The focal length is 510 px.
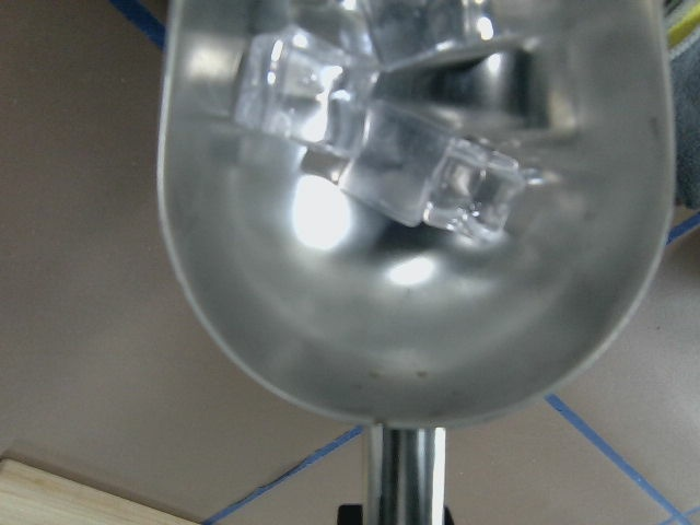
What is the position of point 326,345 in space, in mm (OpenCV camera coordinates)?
(-6, 20, 117)

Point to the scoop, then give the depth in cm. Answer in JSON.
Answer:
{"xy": [415, 284], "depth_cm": 15.3}

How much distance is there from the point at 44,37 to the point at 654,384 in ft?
1.63

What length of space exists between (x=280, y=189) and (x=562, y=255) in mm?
75

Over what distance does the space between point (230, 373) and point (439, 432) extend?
11.39 inches

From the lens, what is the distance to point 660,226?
0.14 metres

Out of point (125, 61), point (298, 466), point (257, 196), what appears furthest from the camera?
point (298, 466)

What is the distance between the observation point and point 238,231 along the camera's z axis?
0.431 ft

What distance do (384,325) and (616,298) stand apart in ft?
0.18

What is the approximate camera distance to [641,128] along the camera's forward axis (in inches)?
5.37

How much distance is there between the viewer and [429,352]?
0.400 ft

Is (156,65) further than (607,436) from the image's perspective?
No

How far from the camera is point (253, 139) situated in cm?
14.1

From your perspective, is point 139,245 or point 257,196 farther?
point 139,245

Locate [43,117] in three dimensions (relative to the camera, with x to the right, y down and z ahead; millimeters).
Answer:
(-159, -74, 259)

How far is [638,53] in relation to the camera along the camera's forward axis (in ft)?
0.55

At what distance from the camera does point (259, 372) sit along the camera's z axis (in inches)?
4.36

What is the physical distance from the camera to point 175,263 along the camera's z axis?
0.515 ft
